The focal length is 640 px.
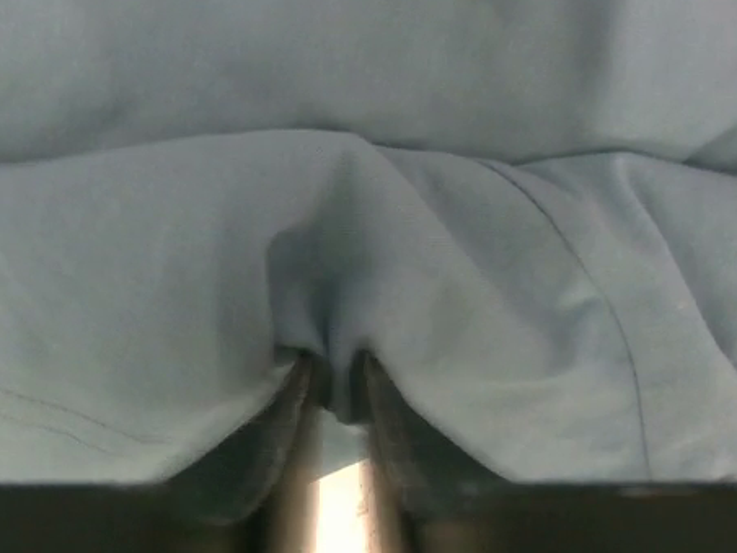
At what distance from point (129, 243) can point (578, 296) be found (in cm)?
10.7

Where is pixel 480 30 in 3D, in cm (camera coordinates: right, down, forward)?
(2.5, -5.6, 14.6)

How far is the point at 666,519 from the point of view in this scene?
3.3 centimetres

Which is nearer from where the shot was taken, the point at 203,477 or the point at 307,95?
the point at 203,477

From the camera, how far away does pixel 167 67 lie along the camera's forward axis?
139 mm

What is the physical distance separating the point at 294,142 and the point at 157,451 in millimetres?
87

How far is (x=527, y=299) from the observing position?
157 millimetres

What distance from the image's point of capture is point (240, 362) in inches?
5.99

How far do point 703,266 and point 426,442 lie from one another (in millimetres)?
108

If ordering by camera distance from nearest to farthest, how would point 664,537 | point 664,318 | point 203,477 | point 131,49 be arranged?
point 664,537 < point 203,477 < point 131,49 < point 664,318

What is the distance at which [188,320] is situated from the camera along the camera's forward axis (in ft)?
0.481

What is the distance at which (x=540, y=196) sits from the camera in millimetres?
153

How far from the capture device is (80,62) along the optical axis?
0.446 feet

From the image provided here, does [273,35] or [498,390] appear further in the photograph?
[498,390]

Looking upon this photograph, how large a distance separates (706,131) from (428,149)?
0.229ft

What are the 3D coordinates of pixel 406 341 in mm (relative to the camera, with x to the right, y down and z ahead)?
(9, 16, 155)

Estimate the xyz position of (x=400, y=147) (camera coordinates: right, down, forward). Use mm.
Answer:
(7, -30, 150)

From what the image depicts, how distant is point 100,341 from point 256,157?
0.186 ft

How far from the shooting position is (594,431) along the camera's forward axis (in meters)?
0.178

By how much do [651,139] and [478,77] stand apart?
0.151 feet

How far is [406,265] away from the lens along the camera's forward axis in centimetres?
14.8

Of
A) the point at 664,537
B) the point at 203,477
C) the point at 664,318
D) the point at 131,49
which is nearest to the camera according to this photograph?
the point at 664,537

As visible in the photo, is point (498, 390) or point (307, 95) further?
point (498, 390)
